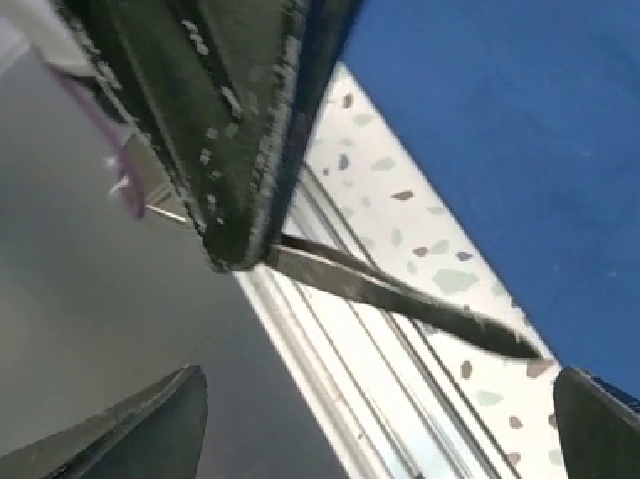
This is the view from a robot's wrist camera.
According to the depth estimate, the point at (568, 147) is 0.47 metres from the camera.
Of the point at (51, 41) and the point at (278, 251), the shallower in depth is the point at (278, 251).
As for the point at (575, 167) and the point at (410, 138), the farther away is the point at (410, 138).
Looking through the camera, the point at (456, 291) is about 0.49 metres away.
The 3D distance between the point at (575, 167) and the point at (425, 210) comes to 0.12 metres.
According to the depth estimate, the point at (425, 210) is 0.52 metres from the camera.
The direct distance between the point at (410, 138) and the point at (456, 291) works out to 0.13 metres.
